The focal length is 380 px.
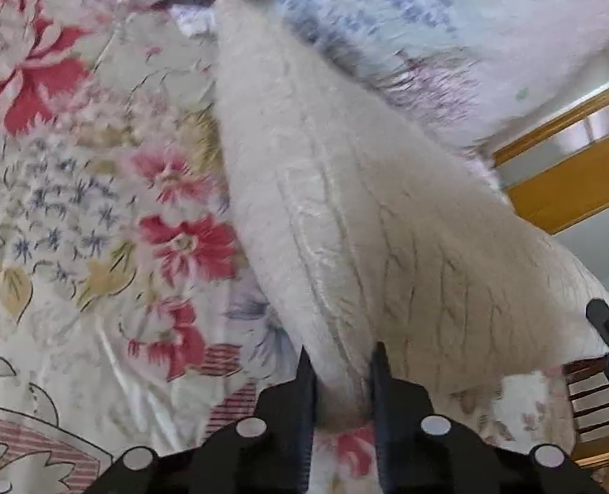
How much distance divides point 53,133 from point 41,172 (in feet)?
0.066

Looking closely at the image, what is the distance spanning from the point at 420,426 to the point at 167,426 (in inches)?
3.19

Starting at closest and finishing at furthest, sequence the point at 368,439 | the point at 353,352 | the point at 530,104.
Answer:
1. the point at 353,352
2. the point at 368,439
3. the point at 530,104

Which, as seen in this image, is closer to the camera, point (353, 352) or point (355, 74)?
point (353, 352)

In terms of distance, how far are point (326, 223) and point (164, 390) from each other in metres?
0.080

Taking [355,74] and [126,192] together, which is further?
[355,74]

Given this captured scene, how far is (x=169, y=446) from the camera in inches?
4.13

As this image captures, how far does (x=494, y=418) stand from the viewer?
26.1cm

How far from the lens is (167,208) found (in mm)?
150

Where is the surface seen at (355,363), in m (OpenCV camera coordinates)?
(0.015, 0.035, 0.108)

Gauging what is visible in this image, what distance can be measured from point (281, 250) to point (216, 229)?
0.160 feet

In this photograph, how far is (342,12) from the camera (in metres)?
0.259

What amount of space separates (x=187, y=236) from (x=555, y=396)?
507 mm

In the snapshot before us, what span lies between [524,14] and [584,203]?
4.866 feet

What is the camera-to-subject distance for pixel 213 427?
119 millimetres

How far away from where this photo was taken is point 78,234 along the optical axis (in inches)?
4.52

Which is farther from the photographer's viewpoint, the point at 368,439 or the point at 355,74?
the point at 355,74

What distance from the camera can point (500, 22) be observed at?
0.275m

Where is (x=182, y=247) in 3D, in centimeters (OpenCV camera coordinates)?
(-5.0, 0.0, 14.8)

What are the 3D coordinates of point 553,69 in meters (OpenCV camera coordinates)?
(0.289, -0.220, 0.339)

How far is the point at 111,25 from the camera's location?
0.163 meters

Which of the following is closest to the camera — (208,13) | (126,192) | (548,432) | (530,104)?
(126,192)

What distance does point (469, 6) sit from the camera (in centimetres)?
25.9
